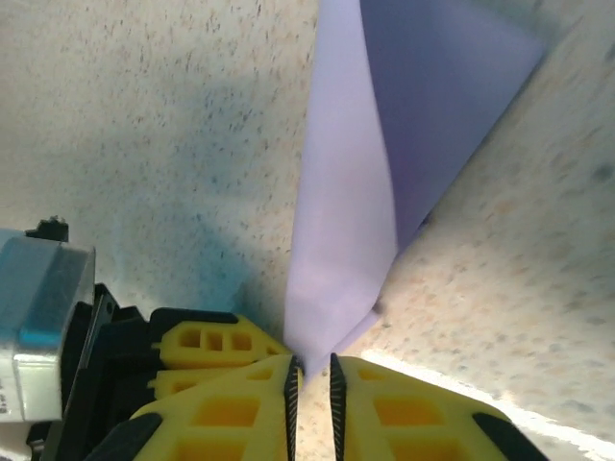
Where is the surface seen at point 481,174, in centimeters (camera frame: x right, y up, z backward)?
(5.6, 1.9, -12.1)

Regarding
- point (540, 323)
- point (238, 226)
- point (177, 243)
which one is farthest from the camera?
point (177, 243)

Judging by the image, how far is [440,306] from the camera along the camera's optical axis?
135 millimetres

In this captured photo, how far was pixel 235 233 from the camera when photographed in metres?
0.203

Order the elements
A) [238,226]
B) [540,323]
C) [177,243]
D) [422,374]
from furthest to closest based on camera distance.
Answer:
[177,243] > [238,226] > [422,374] > [540,323]

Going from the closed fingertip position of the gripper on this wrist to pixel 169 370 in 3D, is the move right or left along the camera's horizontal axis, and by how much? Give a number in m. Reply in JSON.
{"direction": "left", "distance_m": 0.059}

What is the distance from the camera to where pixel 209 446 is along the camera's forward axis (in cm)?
5.8

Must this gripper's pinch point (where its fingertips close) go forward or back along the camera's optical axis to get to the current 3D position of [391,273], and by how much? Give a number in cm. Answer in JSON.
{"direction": "forward", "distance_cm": 5.3}

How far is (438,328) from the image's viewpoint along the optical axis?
136mm

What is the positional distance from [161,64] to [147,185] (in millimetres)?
79

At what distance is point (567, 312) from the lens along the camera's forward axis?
11.0cm

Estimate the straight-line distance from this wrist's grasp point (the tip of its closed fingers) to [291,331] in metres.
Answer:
0.085

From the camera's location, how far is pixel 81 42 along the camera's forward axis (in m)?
0.305

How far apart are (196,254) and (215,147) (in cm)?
6.6

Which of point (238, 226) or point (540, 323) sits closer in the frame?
point (540, 323)

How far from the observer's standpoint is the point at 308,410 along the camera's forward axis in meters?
0.181

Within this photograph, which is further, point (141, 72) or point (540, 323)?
point (141, 72)

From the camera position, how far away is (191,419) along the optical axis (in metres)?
0.063

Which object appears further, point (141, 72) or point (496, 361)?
point (141, 72)

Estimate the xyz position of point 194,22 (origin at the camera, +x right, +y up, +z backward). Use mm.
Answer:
(-64, 118, -208)

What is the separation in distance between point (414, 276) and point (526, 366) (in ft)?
0.148

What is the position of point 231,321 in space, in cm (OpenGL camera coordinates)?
(-3.7, -4.1, -17.8)

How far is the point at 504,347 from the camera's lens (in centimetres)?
12.2

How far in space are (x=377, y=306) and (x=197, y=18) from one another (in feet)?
0.595

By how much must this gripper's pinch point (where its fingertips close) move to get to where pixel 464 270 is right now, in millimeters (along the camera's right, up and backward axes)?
(52, 22, -35)

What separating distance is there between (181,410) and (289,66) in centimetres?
14.8

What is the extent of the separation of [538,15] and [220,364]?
0.166 metres
